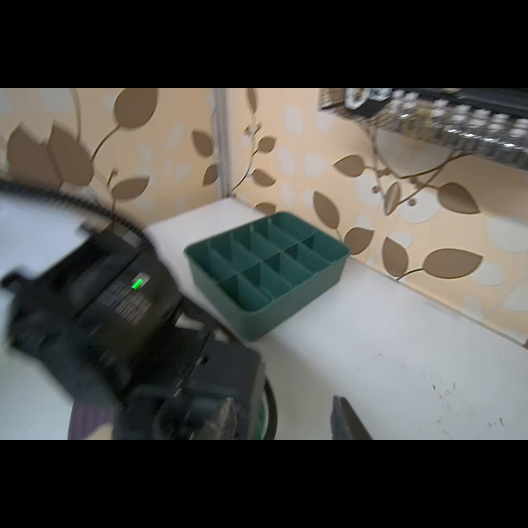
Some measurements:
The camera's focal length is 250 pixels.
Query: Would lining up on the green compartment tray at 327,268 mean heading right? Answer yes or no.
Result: yes
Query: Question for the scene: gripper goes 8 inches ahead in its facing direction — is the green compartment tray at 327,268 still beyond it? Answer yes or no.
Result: yes
